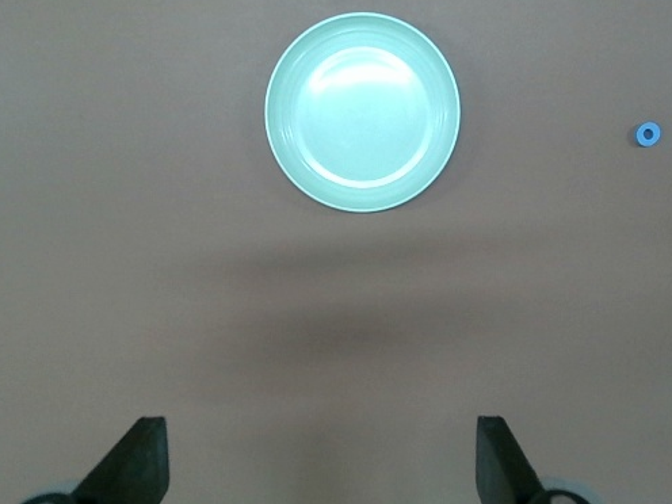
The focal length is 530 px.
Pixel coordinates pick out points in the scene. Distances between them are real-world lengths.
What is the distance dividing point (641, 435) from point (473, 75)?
47.4cm

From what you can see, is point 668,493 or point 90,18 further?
point 668,493

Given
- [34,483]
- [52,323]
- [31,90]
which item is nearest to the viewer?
[31,90]

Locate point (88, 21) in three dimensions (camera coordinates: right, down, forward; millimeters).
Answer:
(-256, -240, 541)

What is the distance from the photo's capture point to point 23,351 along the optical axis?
2.084 ft

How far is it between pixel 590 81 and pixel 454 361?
0.341 m

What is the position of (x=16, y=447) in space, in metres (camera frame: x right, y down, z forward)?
(-0.391, 0.240, 0.666)

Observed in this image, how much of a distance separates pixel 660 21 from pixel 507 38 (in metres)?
0.159

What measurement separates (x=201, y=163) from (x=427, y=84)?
10.04 inches

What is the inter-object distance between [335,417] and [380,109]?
36.3 centimetres

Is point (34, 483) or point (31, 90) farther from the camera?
point (34, 483)

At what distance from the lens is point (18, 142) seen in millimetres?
576

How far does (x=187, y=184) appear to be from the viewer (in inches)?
22.76

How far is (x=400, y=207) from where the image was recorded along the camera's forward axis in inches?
22.57

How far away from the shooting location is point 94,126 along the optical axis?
22.34 inches

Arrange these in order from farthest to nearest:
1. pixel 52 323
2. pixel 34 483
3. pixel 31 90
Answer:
pixel 34 483
pixel 52 323
pixel 31 90

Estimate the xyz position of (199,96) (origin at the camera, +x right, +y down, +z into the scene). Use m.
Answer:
(-0.144, -0.165, 0.555)

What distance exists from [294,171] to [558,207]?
0.953ft

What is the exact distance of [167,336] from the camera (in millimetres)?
622

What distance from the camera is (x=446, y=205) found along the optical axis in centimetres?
57.0

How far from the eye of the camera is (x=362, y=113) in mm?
545

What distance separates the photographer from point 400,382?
2.043 ft

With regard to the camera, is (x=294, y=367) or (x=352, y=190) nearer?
(x=352, y=190)
